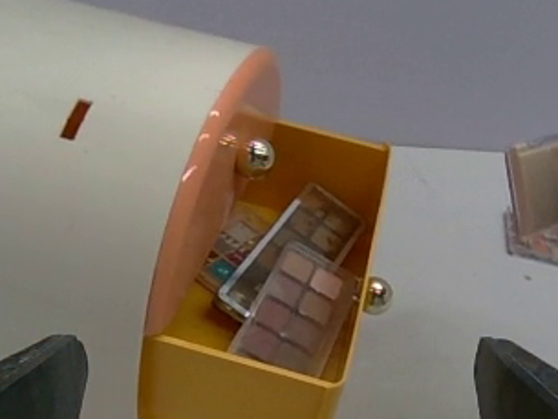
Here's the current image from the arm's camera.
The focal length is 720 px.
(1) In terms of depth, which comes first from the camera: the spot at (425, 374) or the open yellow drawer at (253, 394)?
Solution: The open yellow drawer at (253, 394).
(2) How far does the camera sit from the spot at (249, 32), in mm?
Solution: 720 millimetres.
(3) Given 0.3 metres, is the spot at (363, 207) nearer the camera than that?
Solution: No.
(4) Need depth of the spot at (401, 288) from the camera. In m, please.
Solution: 0.639 metres.
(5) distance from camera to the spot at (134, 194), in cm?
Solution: 31.7 centimetres.
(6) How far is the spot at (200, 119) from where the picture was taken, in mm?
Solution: 334 millimetres.
